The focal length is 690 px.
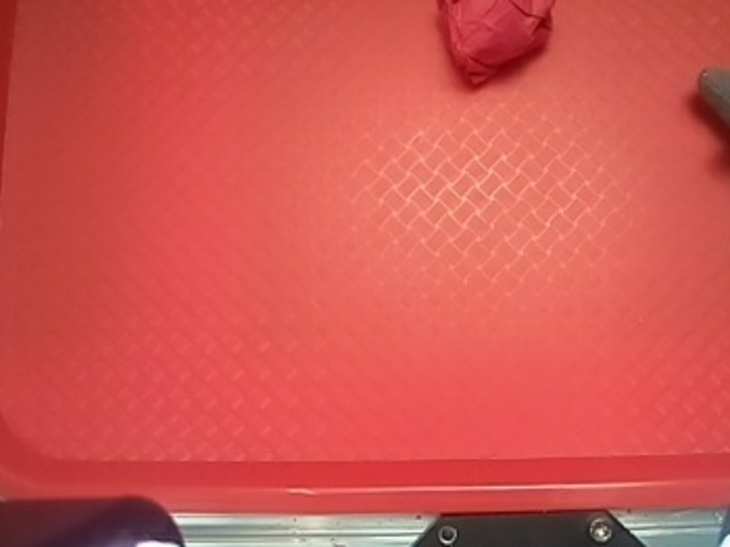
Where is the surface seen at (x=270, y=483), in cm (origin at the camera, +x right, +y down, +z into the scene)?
(-3.9, 8.6, 28.5)

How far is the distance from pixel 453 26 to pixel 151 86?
13.9cm

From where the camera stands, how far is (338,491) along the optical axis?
0.913 feet

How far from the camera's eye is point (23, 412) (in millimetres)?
309

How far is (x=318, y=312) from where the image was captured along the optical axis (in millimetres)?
299

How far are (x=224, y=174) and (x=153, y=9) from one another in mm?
87

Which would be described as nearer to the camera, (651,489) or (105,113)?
(651,489)

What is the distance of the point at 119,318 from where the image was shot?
0.31 metres

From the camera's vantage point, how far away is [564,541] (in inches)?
10.30

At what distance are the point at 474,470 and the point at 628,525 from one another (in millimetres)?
69

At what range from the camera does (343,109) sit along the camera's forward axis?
1.014 feet

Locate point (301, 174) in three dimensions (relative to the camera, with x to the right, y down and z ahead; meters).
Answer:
(-0.028, -0.044, 0.308)

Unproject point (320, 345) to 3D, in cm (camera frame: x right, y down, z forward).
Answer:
(-1.9, 3.1, 29.8)

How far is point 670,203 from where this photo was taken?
0.29 metres

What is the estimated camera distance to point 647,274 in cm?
28.5

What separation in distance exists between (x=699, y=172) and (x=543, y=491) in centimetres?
15.3

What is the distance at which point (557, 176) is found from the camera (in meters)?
0.29

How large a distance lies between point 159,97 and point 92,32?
4.7cm

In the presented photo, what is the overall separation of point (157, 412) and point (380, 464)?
99 mm
